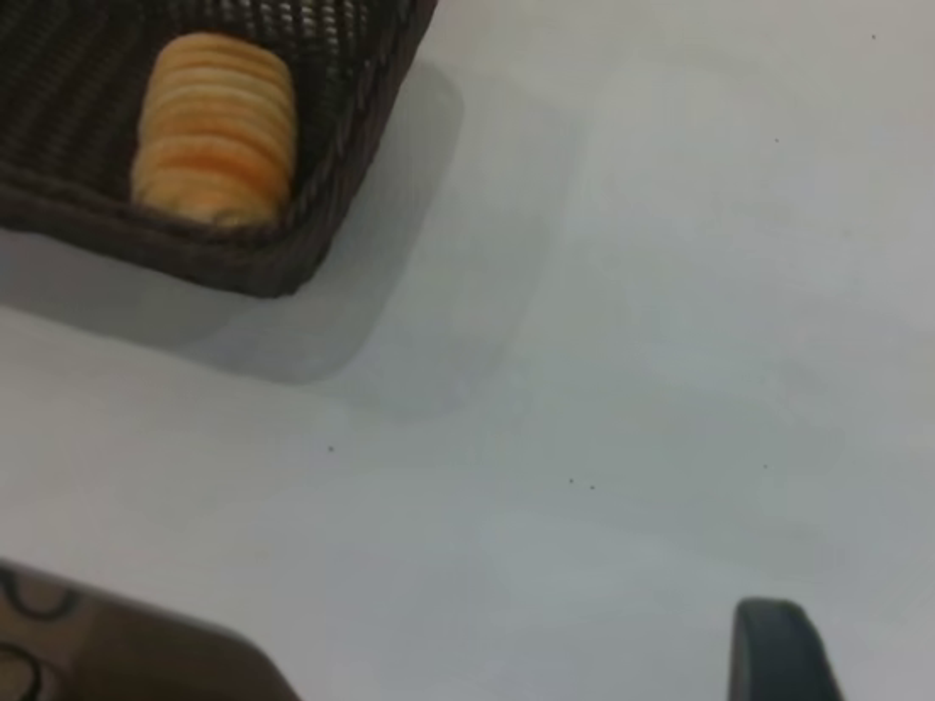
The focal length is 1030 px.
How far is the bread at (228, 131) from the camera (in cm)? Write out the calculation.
Real size: about 6.5 cm
Edge pixels: (141, 114), (296, 145)
Size in pixels = sqrt((296 - 141)^2 + (145 - 114)^2) = 158 px
Distance from the camera = focal length * real size / size in pixels = 1030 * 6.5 / 158 = 42.4 cm
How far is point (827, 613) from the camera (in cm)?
42.9
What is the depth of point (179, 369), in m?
0.464
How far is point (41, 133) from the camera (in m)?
0.499
